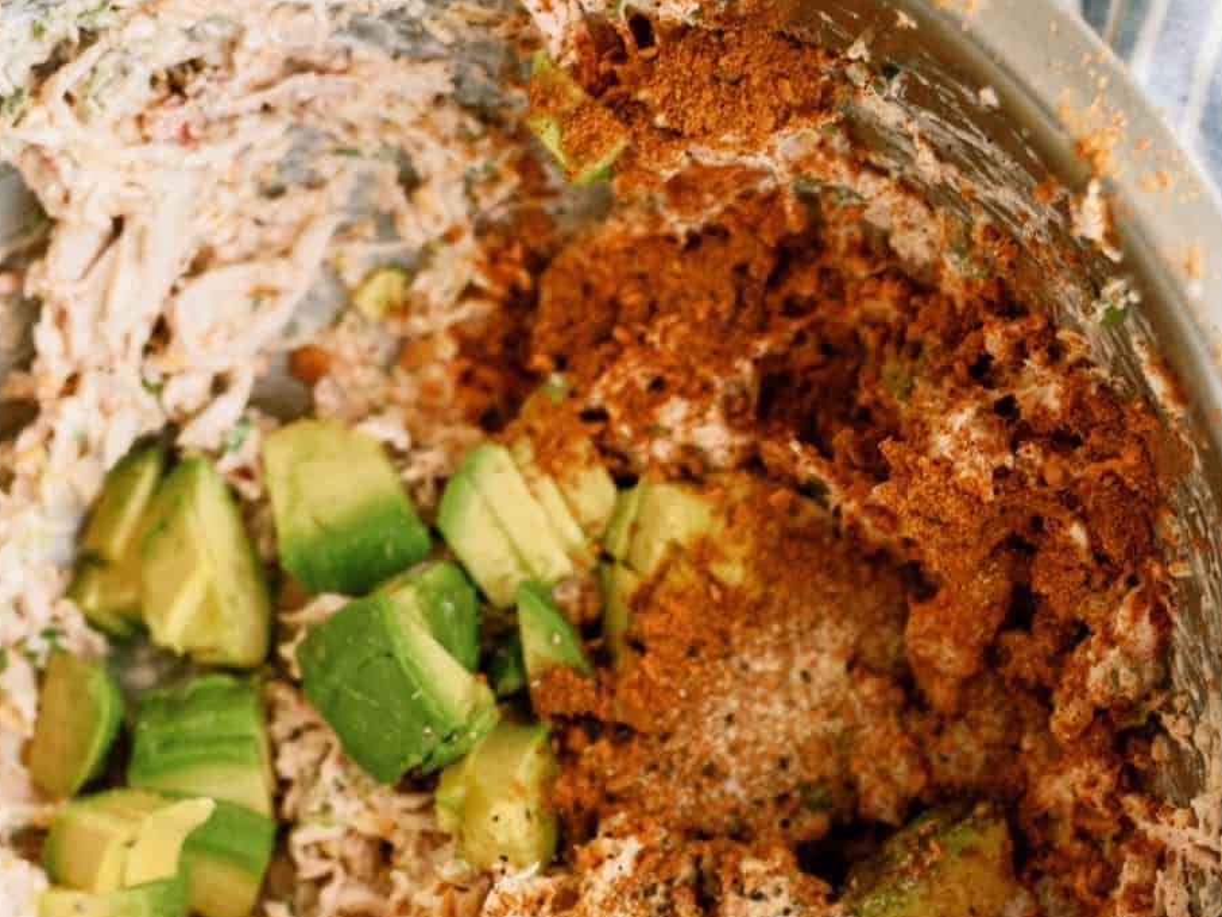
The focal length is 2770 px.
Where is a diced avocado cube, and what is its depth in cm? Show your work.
Position in the image: (204, 572)
Edges: (182, 460), (223, 664)
Span in the image = sqrt((223 - 182)**2 + (664 - 460)**2) = 208 px
Actual span ~ 2.6 cm
Distance = focal length * actual span / span in the image = 2770 * 2.6 / 208 = 34.6 cm
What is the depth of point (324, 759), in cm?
35.0
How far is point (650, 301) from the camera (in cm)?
34.0
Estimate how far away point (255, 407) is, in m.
0.356
